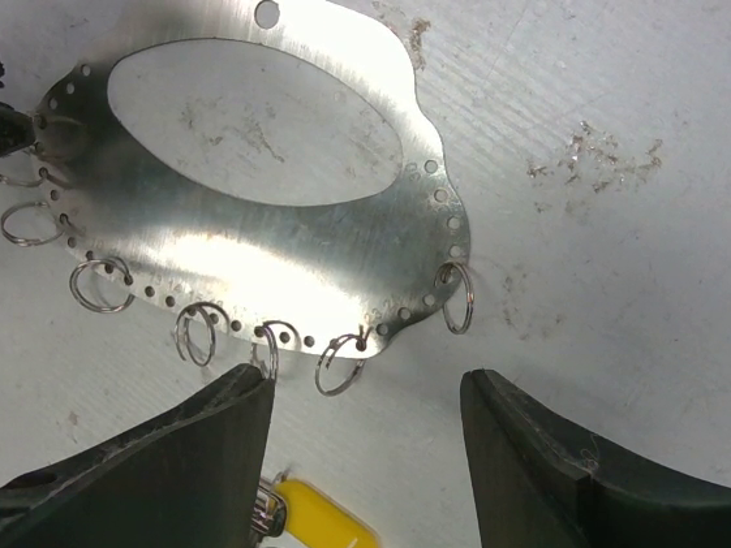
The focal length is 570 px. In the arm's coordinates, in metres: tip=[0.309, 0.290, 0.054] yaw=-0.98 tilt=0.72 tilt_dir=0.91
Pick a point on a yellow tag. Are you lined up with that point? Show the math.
Yellow tag: at (322, 526)
Where the gripper would land, going straight down: (402, 337)
Error right in the picture ≈ -0.030 m
Error up in the picture ≈ -0.076 m
Picture right, in the arm's axes = (cos(yaw), sin(yaw)) = (cos(-0.98), sin(-0.98)) = (0.557, -0.830)
Picture up, in the arm's axes = (-sin(yaw), cos(yaw)) = (0.830, 0.557)
Move = error right * picture right + error up * picture up = -0.030 * (0.557, -0.830) + (-0.076) * (0.830, 0.557) = (-0.080, -0.017) m
Target = tip + move = (0.309, 0.290) + (-0.080, -0.017) = (0.229, 0.273) m
Distance to move = sqrt((-0.080)^2 + (-0.017)^2) = 0.082 m
Lined up (within 0.02 m)? 0.082 >= 0.02, so no
